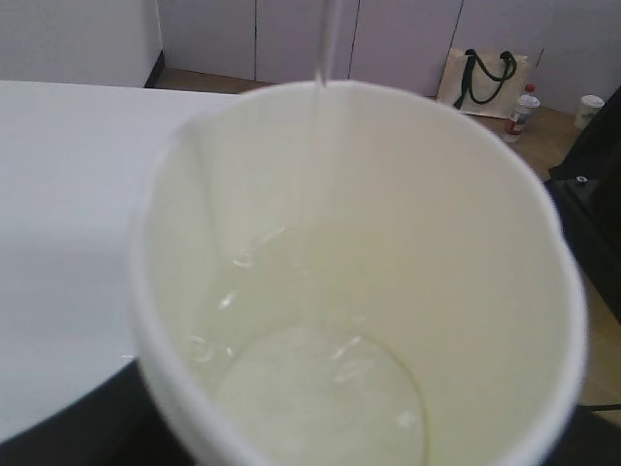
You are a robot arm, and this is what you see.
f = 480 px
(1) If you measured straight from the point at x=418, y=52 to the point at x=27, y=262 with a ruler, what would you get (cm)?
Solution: Around 186.8 cm.
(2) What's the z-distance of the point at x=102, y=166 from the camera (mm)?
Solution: Approximately 354 mm.
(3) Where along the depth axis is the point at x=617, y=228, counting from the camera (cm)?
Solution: Its depth is about 30.0 cm.
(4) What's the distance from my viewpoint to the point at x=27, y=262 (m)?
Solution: Roughly 0.277 m.
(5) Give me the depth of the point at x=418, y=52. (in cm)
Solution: Estimated at 191.3 cm.
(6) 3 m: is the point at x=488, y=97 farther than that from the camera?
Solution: No
